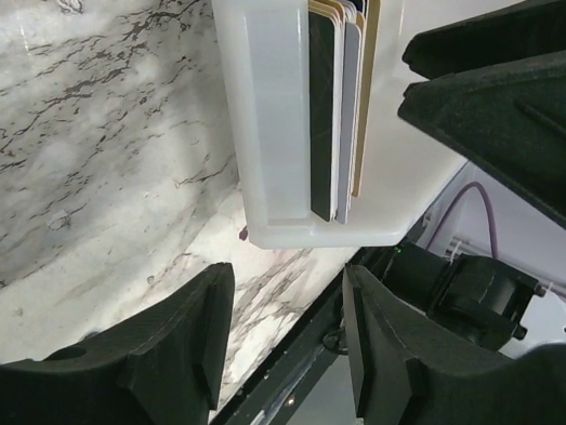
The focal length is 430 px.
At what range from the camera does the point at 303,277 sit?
0.325m

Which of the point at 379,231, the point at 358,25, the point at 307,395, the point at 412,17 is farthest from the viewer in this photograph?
the point at 307,395

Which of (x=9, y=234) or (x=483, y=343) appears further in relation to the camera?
(x=483, y=343)

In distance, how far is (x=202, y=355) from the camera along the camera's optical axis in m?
0.108

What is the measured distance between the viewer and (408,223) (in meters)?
0.196

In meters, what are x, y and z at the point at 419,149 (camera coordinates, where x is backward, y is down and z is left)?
(-0.232, -0.035, -0.076)

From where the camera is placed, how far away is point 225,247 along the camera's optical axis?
0.747ft

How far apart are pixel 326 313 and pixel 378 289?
0.988 ft

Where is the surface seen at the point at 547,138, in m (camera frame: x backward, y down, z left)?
(-0.130, -0.023, -0.084)

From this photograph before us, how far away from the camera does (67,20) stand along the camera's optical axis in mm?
122

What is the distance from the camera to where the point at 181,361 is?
91 mm

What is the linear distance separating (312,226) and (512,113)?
0.299 ft

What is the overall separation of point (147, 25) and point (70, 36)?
0.085 feet

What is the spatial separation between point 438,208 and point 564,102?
47.4 centimetres

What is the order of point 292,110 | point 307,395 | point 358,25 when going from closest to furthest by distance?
point 358,25
point 292,110
point 307,395

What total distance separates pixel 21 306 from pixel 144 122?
76 millimetres

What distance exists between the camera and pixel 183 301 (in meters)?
0.106

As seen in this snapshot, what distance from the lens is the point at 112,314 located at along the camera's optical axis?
182mm

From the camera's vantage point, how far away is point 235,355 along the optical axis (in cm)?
28.9

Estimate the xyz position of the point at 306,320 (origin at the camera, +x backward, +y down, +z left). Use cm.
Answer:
(-38.2, 9.8, -2.2)

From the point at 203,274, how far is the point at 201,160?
0.230ft

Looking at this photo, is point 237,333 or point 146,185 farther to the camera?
point 237,333

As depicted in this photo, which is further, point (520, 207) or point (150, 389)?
point (520, 207)
